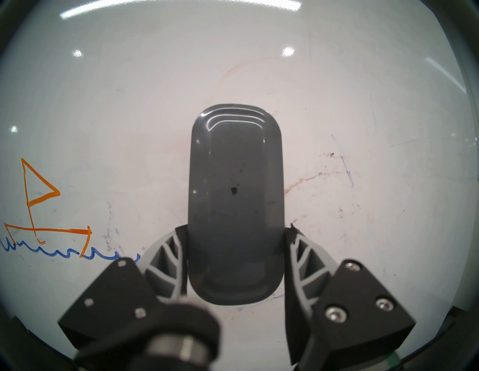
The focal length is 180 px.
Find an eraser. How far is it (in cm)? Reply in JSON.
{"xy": [234, 197], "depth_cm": 10.8}
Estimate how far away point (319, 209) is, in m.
0.21
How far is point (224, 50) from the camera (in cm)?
18.1
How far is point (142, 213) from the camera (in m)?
0.17
